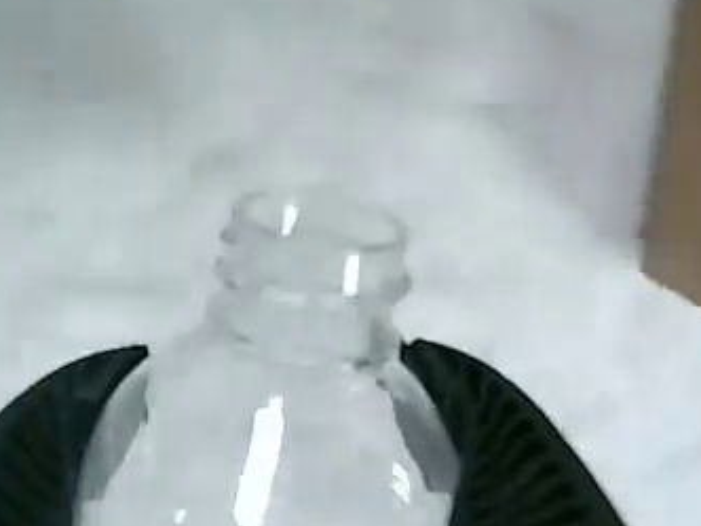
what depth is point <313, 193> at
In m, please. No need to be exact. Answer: 0.19 meters.
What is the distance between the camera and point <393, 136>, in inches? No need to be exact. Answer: 8 inches.
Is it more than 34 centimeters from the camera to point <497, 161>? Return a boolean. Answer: False
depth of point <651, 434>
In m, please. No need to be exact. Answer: 0.22 meters.
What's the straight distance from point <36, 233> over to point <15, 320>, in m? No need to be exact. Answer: 0.02 meters.
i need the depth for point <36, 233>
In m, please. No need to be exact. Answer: 0.18 meters.
